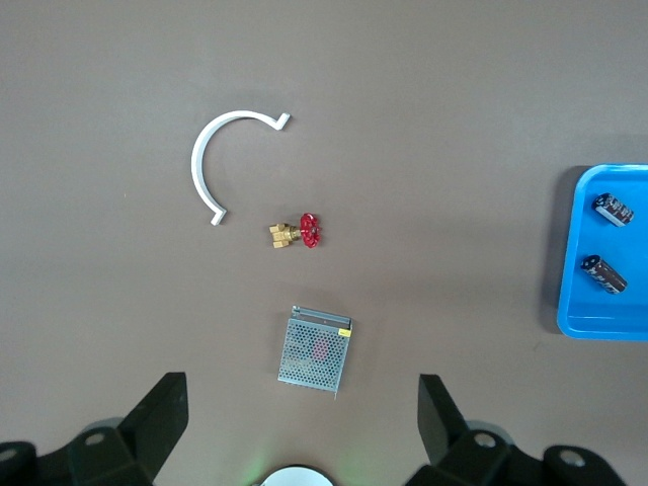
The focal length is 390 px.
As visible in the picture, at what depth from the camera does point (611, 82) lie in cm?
55.3

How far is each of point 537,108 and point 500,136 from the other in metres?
0.062

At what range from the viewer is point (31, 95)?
1.955 feet

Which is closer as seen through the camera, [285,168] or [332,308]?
[285,168]

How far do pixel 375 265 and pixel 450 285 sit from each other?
12.3 cm

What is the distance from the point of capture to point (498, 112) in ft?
1.865

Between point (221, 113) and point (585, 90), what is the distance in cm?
53.1

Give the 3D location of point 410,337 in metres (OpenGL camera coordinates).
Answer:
(0.137, -0.148, -0.645)

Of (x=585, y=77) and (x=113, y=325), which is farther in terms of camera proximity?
(x=113, y=325)

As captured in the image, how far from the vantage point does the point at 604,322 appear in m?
0.607

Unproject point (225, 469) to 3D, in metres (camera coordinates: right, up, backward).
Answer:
(-0.187, -0.407, -0.714)

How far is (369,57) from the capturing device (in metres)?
0.562

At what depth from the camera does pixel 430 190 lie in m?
0.595

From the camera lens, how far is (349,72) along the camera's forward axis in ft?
1.860

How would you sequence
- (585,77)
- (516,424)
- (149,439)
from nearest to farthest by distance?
(149,439), (585,77), (516,424)

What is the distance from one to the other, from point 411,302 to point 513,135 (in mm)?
295

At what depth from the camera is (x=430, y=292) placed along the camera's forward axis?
2.059ft

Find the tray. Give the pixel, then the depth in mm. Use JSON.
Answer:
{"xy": [608, 254], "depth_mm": 596}
